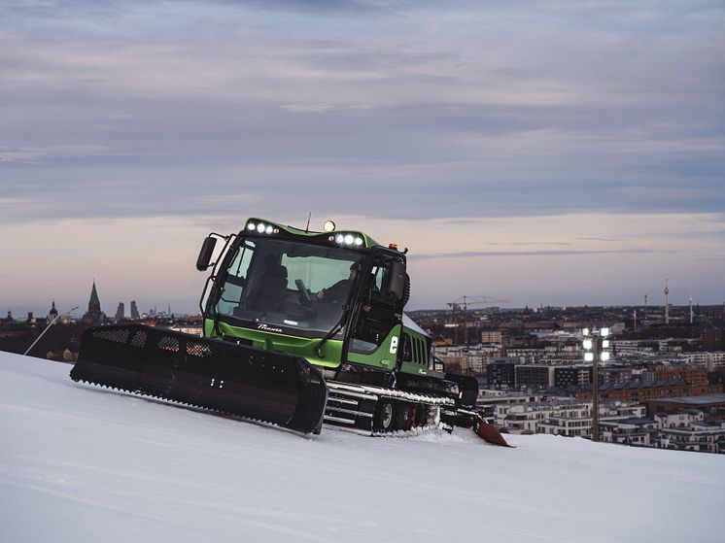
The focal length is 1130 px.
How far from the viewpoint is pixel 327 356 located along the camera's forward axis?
1320 centimetres

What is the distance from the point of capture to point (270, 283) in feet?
45.5

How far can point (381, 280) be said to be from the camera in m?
13.9

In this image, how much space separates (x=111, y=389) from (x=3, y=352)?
16.3 feet

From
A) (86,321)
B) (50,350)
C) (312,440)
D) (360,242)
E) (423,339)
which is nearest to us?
(312,440)

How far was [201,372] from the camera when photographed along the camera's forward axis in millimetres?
12070

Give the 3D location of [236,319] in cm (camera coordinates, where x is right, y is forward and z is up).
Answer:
(-153, 1372, -58)

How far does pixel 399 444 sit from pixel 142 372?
3.20 metres

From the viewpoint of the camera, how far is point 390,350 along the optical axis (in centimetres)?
1414

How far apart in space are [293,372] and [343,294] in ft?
7.25

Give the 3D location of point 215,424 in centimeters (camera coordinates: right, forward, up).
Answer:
(-147, 1123, -152)

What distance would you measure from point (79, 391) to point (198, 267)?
2161 mm

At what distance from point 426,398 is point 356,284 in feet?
8.71

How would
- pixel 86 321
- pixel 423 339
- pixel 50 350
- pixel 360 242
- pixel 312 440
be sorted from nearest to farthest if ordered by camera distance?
pixel 312 440 → pixel 360 242 → pixel 423 339 → pixel 50 350 → pixel 86 321

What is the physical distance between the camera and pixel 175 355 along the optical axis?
481 inches

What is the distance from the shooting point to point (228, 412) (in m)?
11.9

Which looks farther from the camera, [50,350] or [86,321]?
[86,321]

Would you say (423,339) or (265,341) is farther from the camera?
(423,339)

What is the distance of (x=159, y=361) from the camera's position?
12281 mm

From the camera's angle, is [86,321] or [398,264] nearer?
[398,264]

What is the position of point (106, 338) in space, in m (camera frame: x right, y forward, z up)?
(-2.87, 12.62, -0.75)

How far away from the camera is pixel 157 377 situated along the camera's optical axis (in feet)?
40.2

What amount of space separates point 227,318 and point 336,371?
156 centimetres
